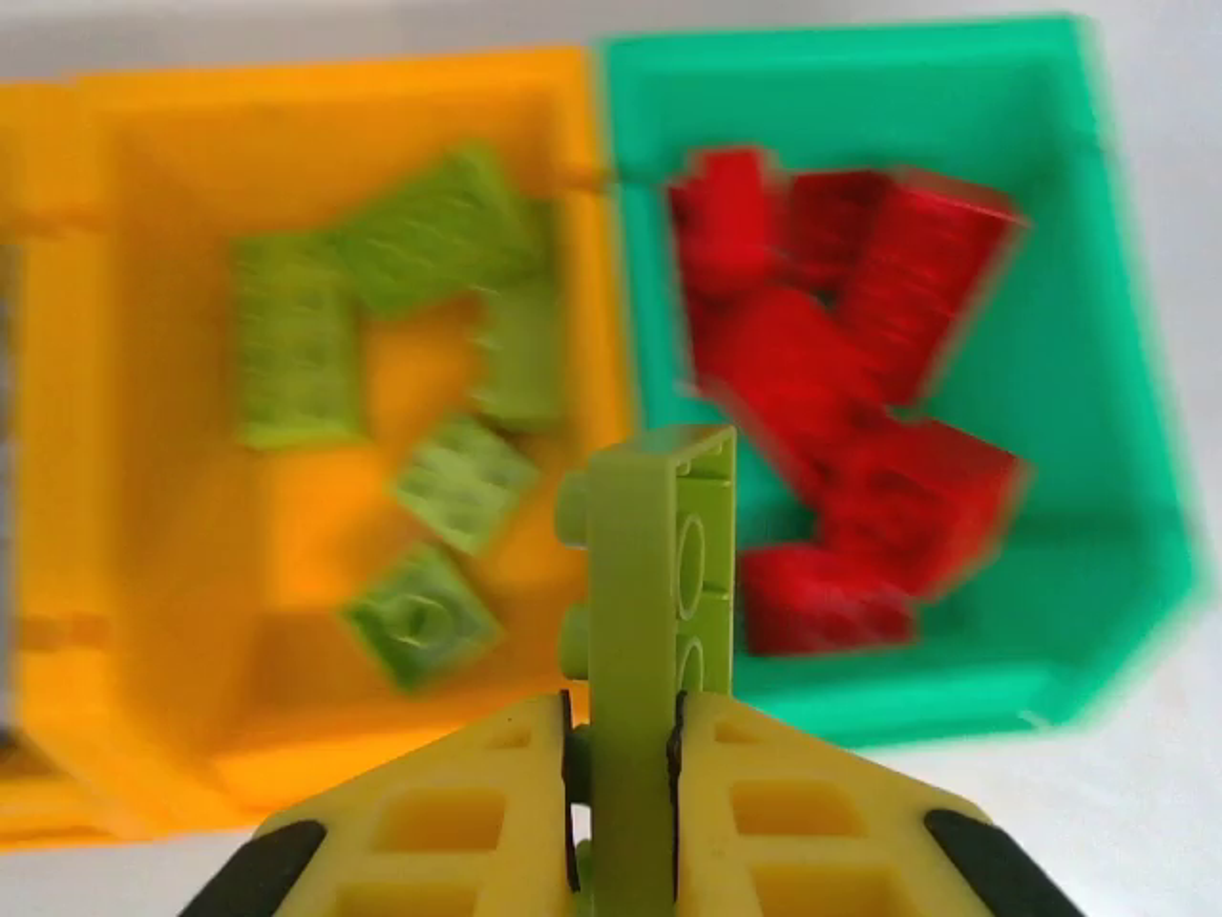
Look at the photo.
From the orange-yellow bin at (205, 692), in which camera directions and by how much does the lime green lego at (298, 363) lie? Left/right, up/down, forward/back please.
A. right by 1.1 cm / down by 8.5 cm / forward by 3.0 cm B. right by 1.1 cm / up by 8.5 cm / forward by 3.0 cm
B
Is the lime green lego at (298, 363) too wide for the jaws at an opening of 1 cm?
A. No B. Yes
B
